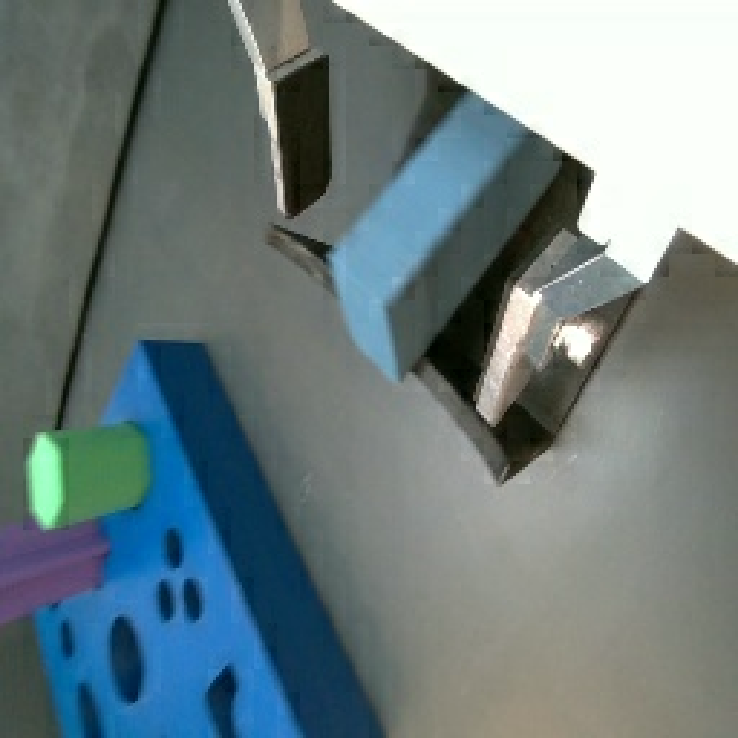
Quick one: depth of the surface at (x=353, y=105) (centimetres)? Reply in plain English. 25.7 cm, roughly.
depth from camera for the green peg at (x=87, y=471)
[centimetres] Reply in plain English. Estimated at 25.2 cm.
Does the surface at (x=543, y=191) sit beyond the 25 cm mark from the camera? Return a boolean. False
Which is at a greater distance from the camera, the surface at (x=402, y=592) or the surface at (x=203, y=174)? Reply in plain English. The surface at (x=203, y=174) is further.
